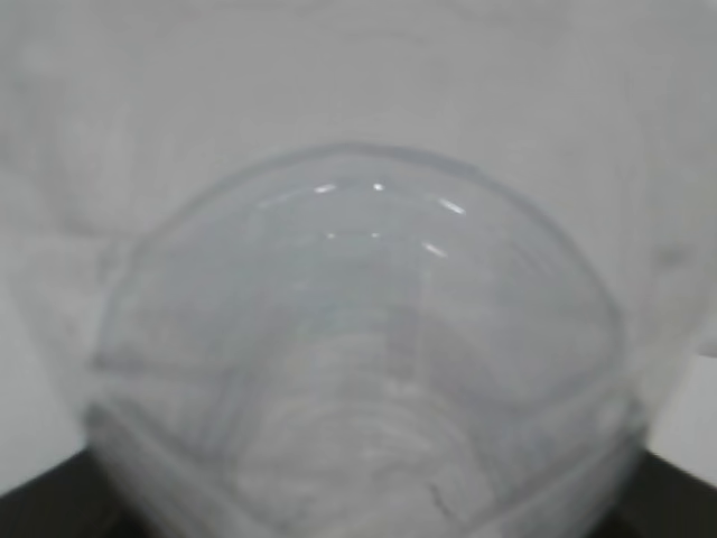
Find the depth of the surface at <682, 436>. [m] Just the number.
0.316
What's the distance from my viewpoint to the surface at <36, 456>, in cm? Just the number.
31.8
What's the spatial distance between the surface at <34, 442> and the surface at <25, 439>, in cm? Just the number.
0.6
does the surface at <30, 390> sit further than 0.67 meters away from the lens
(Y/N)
N
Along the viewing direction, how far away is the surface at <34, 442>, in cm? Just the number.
32.5
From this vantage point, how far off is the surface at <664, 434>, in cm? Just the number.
31.8
